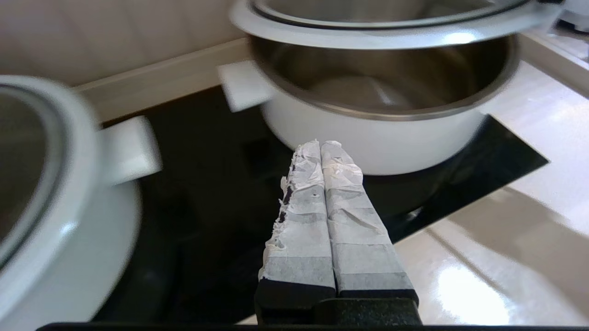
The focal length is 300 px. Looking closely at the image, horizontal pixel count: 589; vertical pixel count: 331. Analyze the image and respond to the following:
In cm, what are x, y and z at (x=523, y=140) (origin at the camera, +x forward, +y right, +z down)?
(39.8, 30.7, -3.9)

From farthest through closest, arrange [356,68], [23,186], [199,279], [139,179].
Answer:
1. [356,68]
2. [139,179]
3. [199,279]
4. [23,186]

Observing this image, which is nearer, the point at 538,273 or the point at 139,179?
the point at 538,273

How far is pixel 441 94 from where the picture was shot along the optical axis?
0.432 m

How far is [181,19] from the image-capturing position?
0.479 meters

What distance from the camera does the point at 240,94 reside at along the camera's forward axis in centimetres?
34.5

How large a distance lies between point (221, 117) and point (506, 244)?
1.308 ft

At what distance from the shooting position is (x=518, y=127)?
41.3 cm

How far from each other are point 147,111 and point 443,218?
453 mm

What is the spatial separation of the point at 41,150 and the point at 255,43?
0.249 m

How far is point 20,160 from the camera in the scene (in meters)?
0.277

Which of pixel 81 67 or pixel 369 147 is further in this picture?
pixel 81 67

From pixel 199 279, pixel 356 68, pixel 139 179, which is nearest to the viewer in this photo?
pixel 199 279

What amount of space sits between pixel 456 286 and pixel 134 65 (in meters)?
0.558

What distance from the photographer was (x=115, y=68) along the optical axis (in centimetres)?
48.8

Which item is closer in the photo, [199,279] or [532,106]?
[199,279]

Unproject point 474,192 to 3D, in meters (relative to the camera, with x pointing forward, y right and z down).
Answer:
(0.358, 0.216, 0.027)

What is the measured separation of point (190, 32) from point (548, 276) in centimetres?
58.4

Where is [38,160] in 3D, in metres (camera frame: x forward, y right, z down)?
(0.269, -0.234, -0.009)

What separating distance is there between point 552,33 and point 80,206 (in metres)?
0.726

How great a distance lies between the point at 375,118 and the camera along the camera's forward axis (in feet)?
0.947

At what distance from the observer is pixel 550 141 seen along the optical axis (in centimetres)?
39.2

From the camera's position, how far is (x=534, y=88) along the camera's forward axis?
1.501 feet
